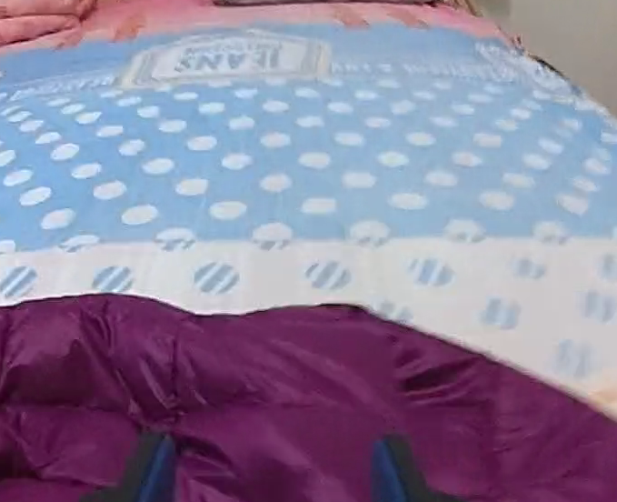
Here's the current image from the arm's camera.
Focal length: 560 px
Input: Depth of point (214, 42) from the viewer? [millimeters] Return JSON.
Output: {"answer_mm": 890}
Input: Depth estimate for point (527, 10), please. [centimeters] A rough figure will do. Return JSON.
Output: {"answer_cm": 157}
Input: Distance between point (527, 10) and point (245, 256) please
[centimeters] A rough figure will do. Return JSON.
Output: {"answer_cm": 161}
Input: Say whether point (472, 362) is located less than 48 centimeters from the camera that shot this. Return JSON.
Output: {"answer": true}
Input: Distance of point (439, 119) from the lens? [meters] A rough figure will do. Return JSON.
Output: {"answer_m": 0.60}
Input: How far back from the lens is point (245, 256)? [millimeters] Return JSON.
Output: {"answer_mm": 378}
